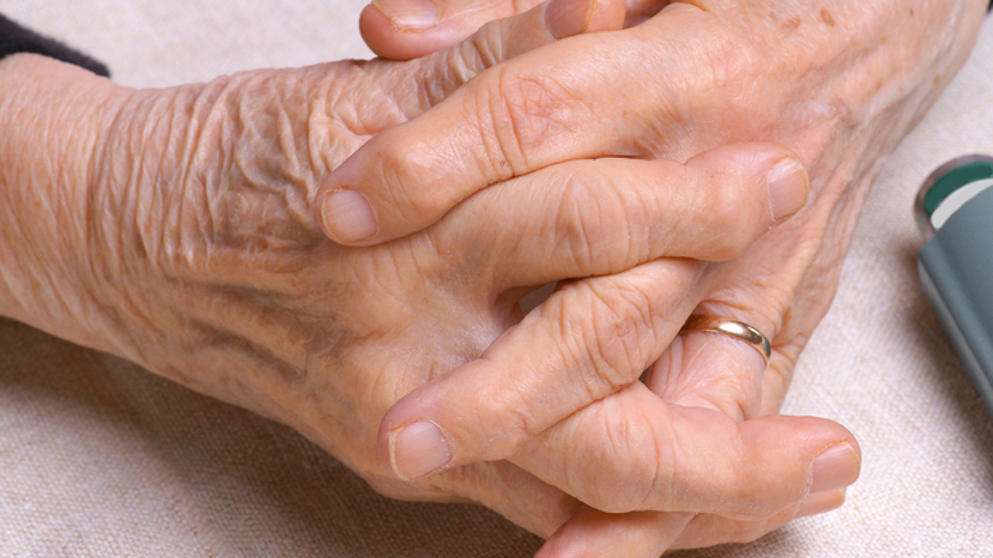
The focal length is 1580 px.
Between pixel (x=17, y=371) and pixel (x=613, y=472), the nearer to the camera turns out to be pixel (x=613, y=472).
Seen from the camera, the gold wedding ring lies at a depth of 33.0 cm.
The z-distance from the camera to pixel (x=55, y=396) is 35.3 cm.
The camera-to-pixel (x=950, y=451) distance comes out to 33.5 cm.
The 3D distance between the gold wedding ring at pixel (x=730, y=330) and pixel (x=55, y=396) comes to 15.2 cm.
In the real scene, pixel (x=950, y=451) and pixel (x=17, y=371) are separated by 20.9 cm, point to point.
